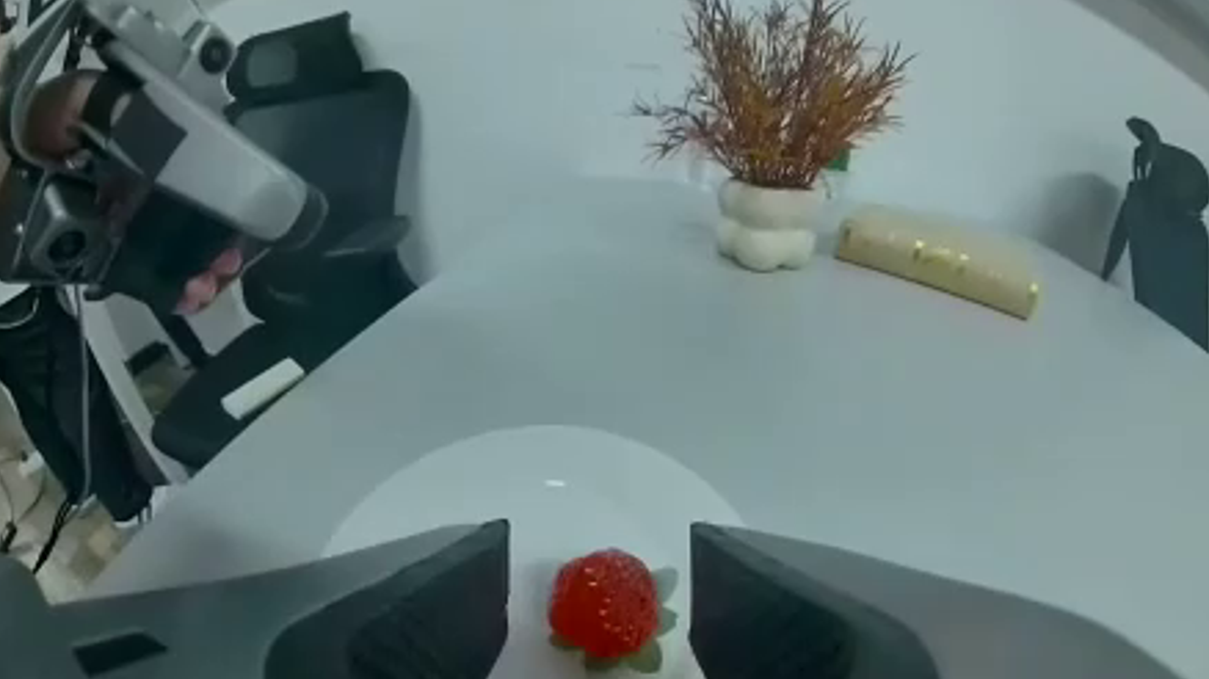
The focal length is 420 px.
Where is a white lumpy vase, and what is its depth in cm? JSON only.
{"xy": [765, 227], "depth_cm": 37.2}
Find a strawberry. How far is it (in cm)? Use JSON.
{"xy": [625, 627], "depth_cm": 10.1}
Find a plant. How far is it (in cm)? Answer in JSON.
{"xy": [790, 84], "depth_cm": 29.2}
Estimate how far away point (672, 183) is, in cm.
80.9
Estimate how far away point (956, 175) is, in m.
0.708
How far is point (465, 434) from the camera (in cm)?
19.6
